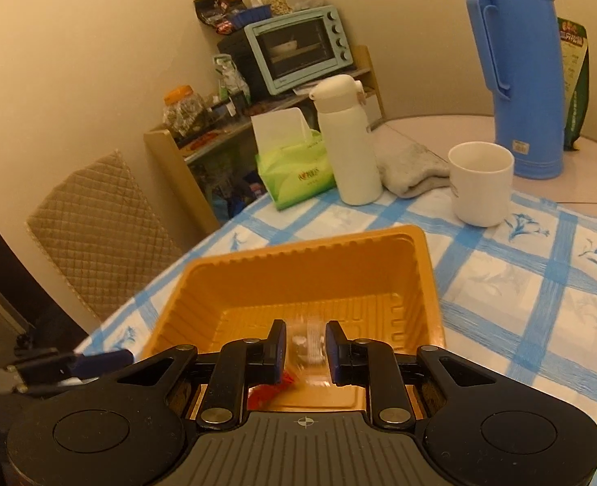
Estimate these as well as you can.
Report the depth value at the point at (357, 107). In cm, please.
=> 36.7
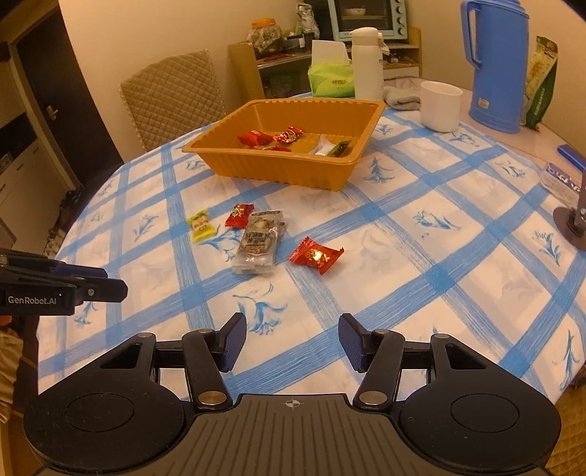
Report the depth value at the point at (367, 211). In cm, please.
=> 31.9
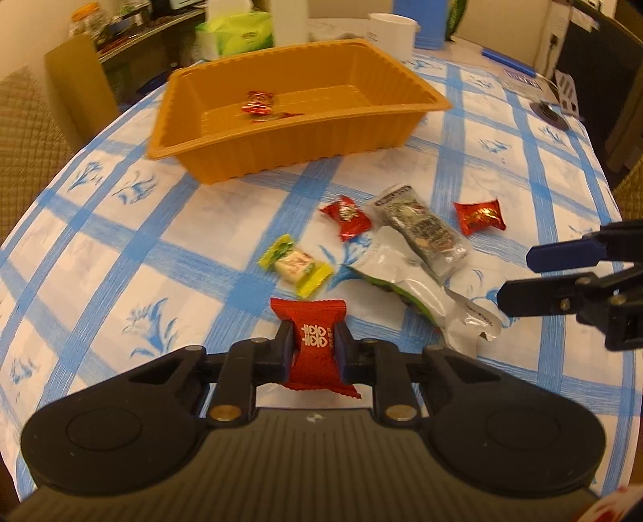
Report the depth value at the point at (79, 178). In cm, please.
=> 30.3
